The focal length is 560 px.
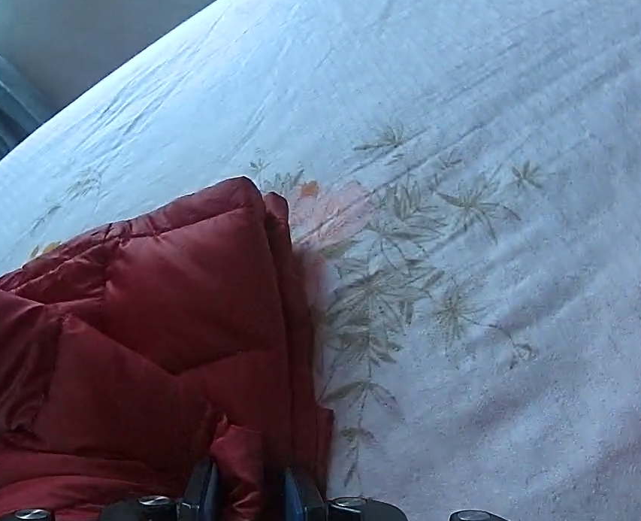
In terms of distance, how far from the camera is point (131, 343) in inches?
5.95

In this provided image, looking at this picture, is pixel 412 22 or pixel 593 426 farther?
pixel 412 22

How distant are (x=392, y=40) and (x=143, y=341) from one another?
0.231 m

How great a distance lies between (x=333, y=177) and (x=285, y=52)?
15.7 centimetres

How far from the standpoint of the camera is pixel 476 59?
25.6cm

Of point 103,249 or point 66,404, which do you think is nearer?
point 66,404

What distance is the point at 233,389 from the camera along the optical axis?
14.5 cm

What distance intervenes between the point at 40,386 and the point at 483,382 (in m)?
0.121

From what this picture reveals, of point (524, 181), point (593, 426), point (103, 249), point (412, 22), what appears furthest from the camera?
point (412, 22)

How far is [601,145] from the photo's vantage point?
0.615 ft

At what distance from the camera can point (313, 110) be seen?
290 millimetres

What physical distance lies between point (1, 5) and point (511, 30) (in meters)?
1.363

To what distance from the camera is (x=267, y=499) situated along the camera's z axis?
0.123m

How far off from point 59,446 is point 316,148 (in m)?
0.182

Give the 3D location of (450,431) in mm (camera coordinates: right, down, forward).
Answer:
(36, 45, 144)

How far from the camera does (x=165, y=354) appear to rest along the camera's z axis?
0.491ft

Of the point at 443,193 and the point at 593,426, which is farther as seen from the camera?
the point at 443,193

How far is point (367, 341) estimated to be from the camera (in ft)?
0.586

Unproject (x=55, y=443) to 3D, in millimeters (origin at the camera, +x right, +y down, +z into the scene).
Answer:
(-67, 45, 127)

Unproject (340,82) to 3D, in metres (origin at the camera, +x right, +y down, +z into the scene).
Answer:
(0.012, -0.098, 0.298)

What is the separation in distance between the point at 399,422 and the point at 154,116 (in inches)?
12.66

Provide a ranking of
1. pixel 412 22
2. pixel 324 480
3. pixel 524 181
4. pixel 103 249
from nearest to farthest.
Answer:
pixel 324 480
pixel 103 249
pixel 524 181
pixel 412 22

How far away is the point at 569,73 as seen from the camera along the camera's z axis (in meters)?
0.220
